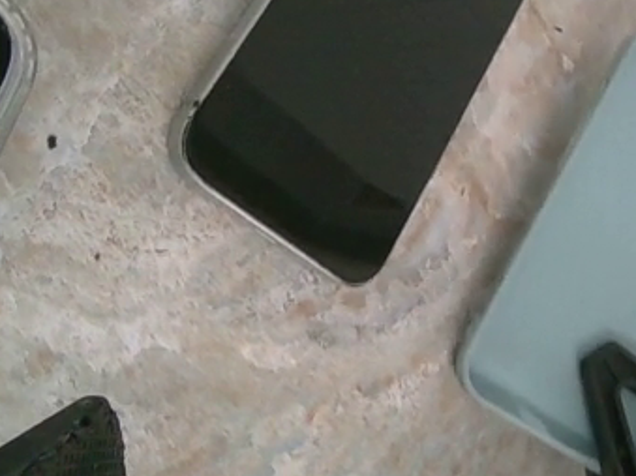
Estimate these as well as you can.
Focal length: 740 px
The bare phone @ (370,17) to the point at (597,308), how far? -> 0.134 m.
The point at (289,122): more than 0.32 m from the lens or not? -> Nope.
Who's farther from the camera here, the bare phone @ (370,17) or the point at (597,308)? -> The point at (597,308).
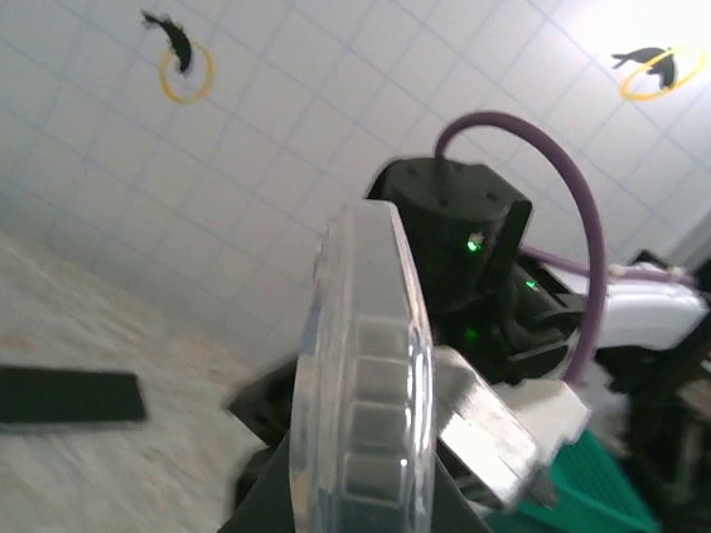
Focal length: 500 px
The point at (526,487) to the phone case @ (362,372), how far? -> 0.115 m.
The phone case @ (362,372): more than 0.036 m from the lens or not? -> Yep.
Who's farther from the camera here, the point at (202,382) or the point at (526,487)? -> The point at (202,382).
